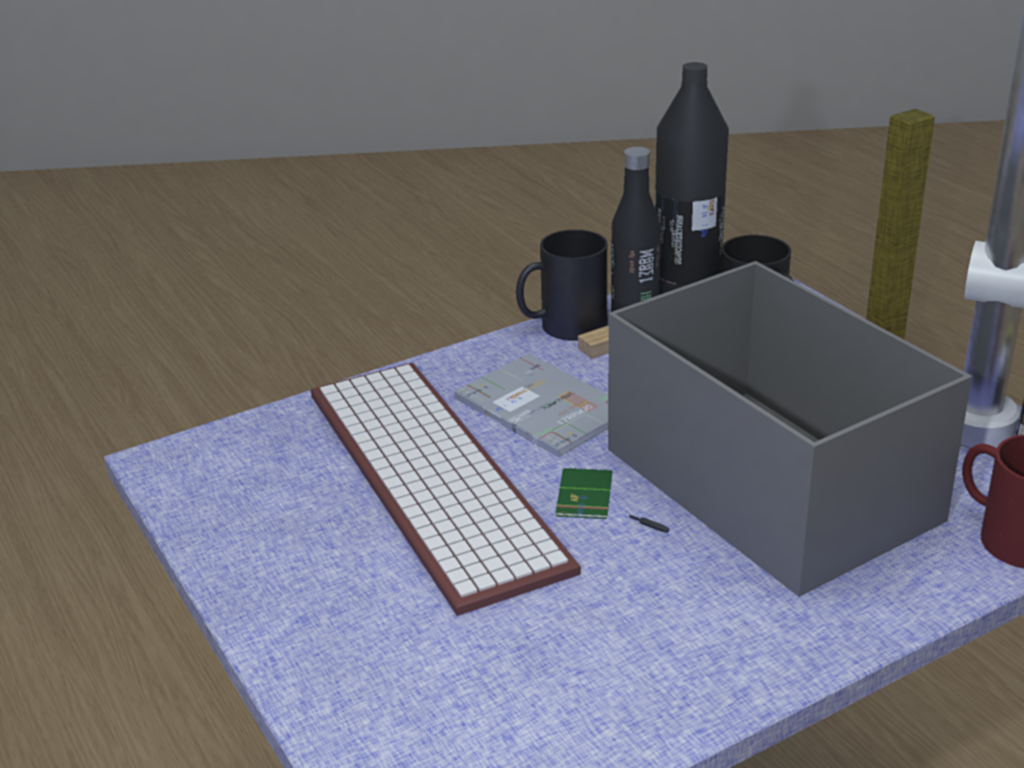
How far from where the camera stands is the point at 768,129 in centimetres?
461.3

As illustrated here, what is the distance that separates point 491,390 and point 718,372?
262 millimetres

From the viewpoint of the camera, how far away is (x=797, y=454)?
3.916 ft

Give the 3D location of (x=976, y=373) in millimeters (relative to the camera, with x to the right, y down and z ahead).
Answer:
(491, -11, 1425)

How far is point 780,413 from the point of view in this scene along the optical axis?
4.977 feet

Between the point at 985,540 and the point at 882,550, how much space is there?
0.101m

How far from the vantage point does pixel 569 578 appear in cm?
129.1

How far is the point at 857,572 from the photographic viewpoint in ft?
4.222

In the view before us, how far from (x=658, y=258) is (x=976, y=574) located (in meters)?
0.568

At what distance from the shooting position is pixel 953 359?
3299mm

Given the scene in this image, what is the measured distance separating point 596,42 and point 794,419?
10.320 ft

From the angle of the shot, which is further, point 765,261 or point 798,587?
point 765,261

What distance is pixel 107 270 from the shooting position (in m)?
3.876

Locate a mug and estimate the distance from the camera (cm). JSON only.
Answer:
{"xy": [570, 284], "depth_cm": 164.1}

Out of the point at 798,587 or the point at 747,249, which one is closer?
the point at 798,587

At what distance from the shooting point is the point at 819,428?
4.812 feet

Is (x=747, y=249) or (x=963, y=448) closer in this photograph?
(x=963, y=448)

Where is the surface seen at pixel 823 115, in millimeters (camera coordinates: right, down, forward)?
(1062, -915, 4597)
